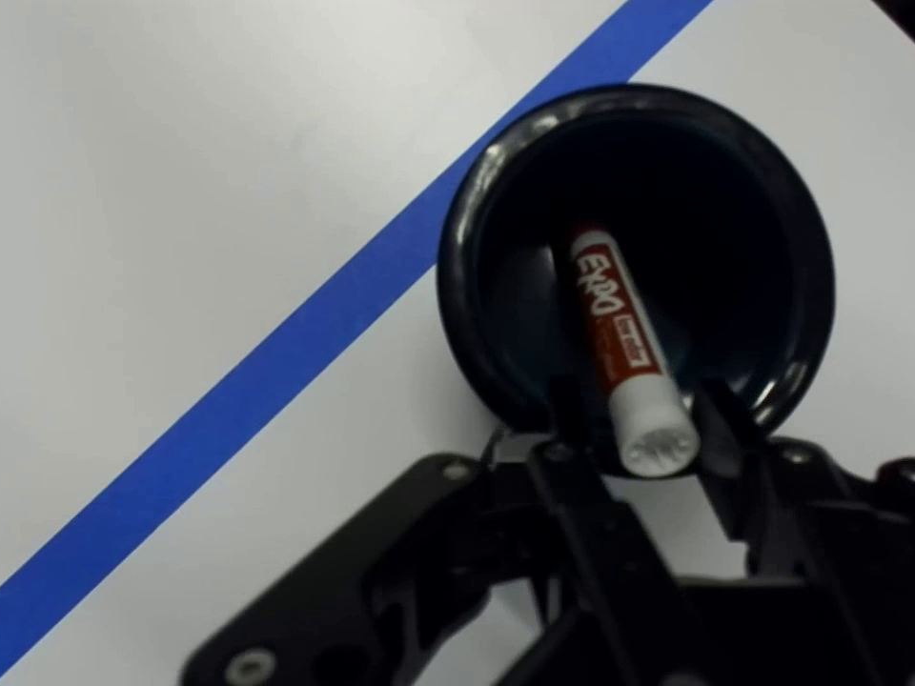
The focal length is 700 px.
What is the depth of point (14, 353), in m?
0.262
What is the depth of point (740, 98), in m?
0.283
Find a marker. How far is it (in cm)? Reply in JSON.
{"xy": [654, 430], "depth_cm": 16.1}
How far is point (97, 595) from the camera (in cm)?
25.8
